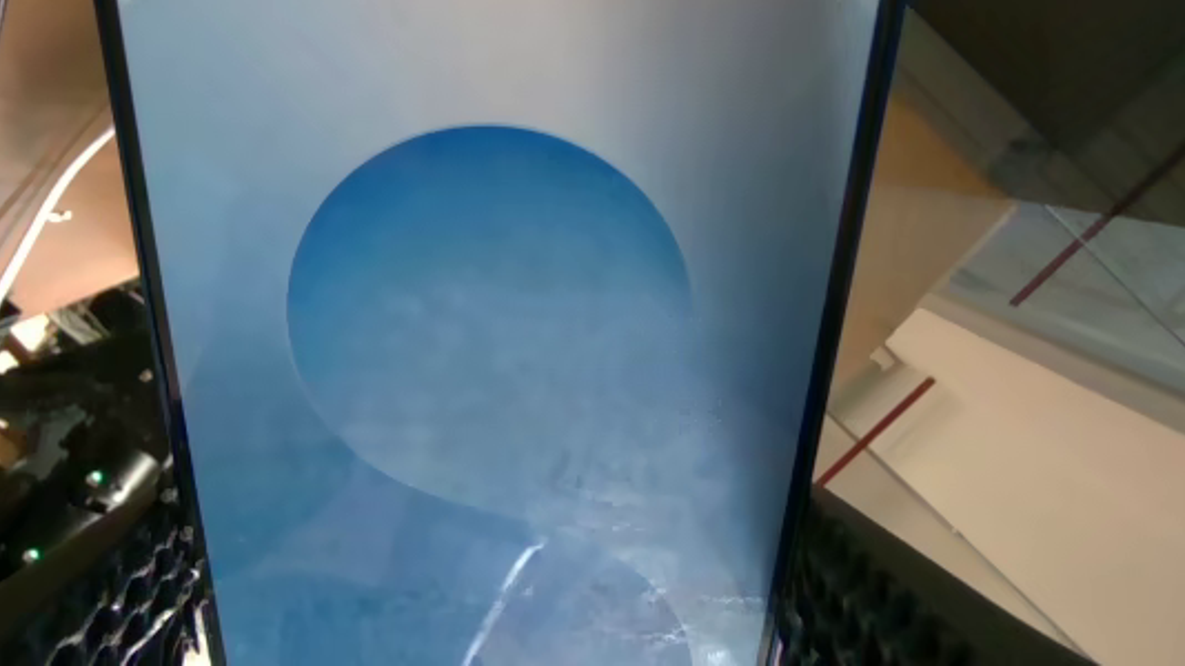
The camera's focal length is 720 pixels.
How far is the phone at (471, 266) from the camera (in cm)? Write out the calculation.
Real size ≈ 7.7 cm
Endpoints: (143, 266), (848, 266)
Size in the image = 848 - 143 = 705 px
Distance = focal length * real size / size in the image = 720 * 7.7 / 705 = 7.9 cm
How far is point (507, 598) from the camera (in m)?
0.095
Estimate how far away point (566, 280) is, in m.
0.080
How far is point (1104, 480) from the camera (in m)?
1.984
